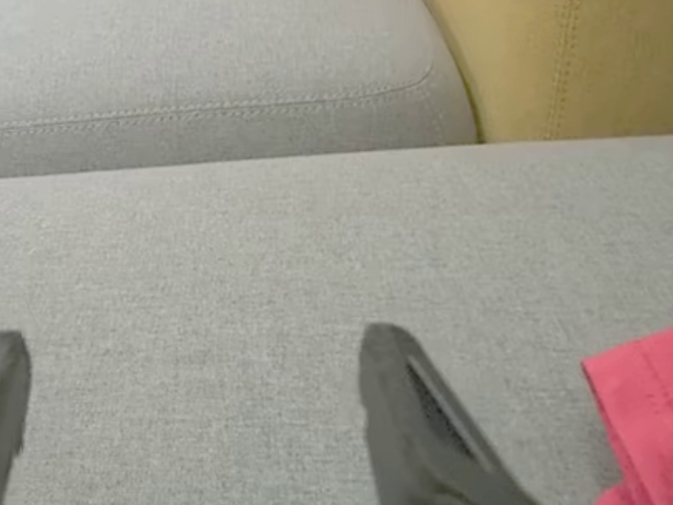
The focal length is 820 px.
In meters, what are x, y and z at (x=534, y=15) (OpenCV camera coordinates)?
(0.127, -0.156, 0.581)

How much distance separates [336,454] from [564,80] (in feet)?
1.299

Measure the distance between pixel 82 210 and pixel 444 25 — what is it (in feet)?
1.583

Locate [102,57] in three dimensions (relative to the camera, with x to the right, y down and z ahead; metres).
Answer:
(-0.189, -0.159, 0.647)

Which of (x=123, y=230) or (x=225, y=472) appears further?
(x=123, y=230)

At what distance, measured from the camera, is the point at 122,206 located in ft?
1.342

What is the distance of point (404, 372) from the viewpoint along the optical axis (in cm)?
10.1

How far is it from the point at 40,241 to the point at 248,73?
29.4 centimetres

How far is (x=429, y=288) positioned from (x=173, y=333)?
103 millimetres

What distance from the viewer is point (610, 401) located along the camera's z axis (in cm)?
23.9

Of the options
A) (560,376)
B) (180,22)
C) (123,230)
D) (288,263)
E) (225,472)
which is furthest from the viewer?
(180,22)

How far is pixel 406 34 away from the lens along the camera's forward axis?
69.8 cm

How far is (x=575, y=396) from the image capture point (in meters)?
0.285

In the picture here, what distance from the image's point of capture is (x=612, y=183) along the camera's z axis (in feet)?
1.373

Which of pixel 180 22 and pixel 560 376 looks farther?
pixel 180 22

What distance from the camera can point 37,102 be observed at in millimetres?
615

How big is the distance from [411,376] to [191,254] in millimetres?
269

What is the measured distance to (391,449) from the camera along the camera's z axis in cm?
9.4

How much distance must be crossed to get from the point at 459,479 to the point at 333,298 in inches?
9.56

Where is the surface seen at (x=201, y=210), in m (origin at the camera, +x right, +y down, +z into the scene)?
(-0.067, -0.021, 0.401)

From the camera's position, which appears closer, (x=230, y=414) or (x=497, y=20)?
(x=230, y=414)

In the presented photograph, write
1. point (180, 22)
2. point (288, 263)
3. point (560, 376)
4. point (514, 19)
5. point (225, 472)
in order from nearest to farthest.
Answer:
point (225, 472) → point (560, 376) → point (288, 263) → point (514, 19) → point (180, 22)

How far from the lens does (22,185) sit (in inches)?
17.59
